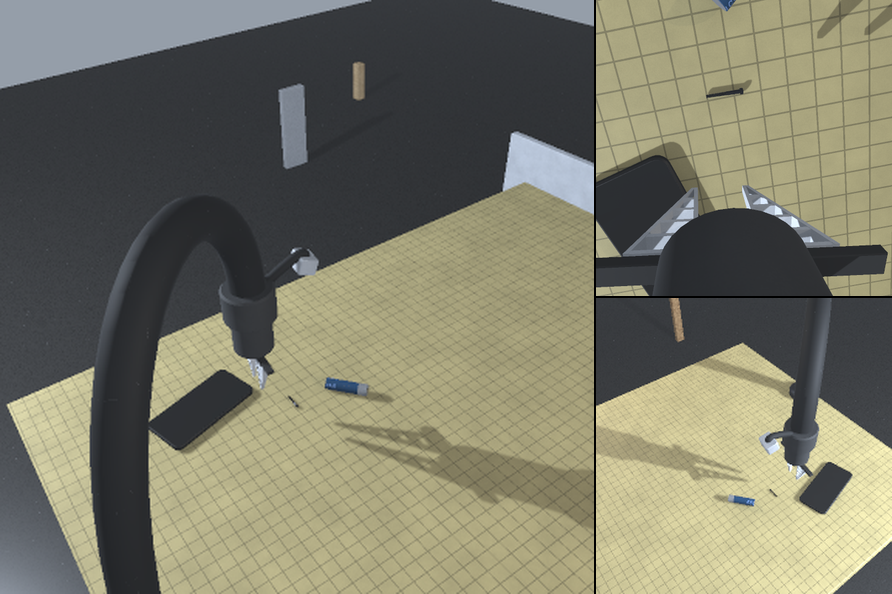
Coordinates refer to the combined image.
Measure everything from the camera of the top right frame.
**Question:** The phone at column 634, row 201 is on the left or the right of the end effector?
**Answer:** From what I can see, left.

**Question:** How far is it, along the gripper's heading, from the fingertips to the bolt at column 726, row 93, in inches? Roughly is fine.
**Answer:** Roughly 2 inches ahead of the tips.

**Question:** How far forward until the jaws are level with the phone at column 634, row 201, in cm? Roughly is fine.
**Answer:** 5 centimetres ahead.

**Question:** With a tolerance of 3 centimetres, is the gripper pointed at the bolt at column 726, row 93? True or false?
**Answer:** false

